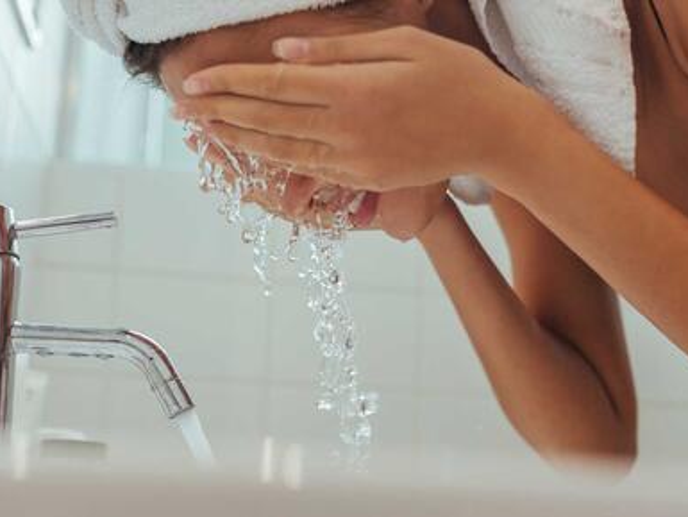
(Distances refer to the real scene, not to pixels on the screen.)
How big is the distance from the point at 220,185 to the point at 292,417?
83 centimetres

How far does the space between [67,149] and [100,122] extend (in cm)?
9

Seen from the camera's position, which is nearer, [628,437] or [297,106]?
[297,106]

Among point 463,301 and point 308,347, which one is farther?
point 308,347

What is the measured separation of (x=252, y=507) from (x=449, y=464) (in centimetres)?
5

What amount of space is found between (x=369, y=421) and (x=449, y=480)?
1.29 m

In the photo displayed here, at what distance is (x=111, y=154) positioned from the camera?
1.67 meters

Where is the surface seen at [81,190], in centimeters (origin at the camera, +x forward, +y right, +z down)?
(156, -37, -10)

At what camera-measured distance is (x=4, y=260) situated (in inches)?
29.6

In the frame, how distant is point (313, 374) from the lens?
1531mm

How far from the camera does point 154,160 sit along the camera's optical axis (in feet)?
5.38

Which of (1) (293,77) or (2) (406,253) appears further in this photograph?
(2) (406,253)

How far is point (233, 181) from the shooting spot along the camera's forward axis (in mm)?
720

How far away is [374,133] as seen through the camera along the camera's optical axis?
22.1 inches

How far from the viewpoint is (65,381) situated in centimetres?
150

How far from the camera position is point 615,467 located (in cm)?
28

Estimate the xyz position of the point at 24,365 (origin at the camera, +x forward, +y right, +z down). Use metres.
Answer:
(1.40, -0.41, 0.14)

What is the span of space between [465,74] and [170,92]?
209 mm

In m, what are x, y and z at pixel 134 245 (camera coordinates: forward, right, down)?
(1.55, -0.30, -0.02)

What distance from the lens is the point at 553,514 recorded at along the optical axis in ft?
0.83

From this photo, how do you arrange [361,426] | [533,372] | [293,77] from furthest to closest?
[361,426]
[533,372]
[293,77]

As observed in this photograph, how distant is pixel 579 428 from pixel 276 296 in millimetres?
728

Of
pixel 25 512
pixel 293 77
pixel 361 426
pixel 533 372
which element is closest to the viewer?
pixel 25 512
